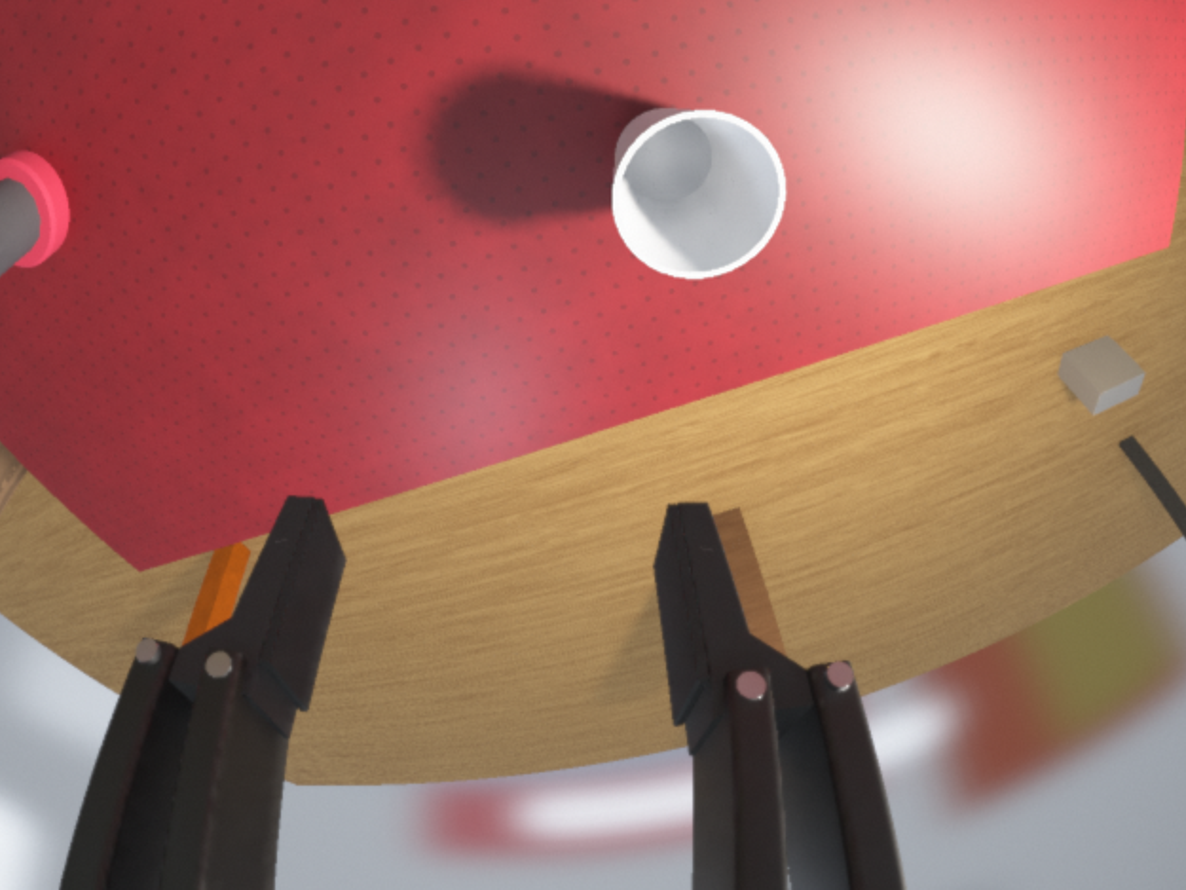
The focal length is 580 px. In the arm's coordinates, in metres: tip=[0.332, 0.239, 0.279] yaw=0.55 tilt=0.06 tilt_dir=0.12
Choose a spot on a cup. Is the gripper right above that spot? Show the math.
Cup: pixel (695, 190)
Spot straight below the gripper: (506, 159)
Error right in the image ~ 0.117 m
Error up in the image ~ -0.016 m
Image right, in the arm's axes = (cos(yaw), sin(yaw)) = (cos(0.55), sin(0.55)) = (0.853, 0.523)
Image up, in the arm's axes = (-sin(yaw), cos(yaw)) = (-0.523, 0.853)
Move = error right * image right + error up * image up = 0.117 * (0.853, 0.523) + (-0.016) * (-0.523, 0.853) = (0.108, 0.048) m
Target = tip + move = (0.332, 0.239) + (0.108, 0.048) = (0.440, 0.287) m
Distance to move = sqrt(0.108**2 + 0.048**2) = 0.118 m
Lined up (within 0.02 m)? 0.118 >= 0.02, so no
